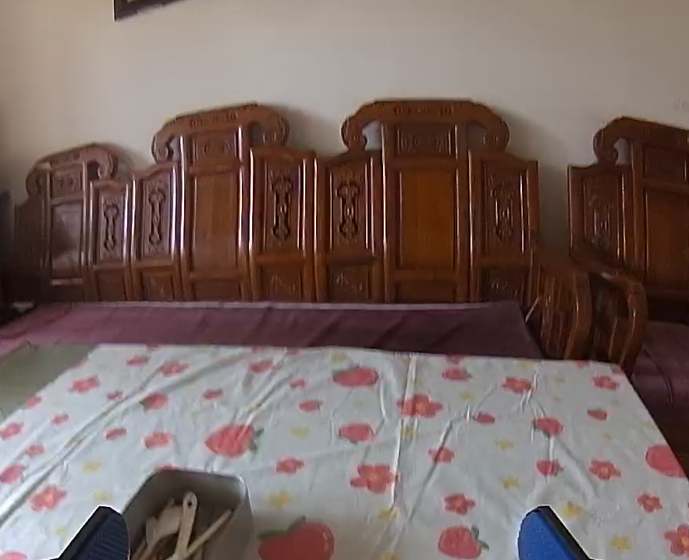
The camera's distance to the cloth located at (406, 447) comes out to 0.6 m.
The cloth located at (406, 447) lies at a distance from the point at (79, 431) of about 0.5 m.
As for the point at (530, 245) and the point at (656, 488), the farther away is the point at (530, 245).
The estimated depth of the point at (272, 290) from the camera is 1.6 m.
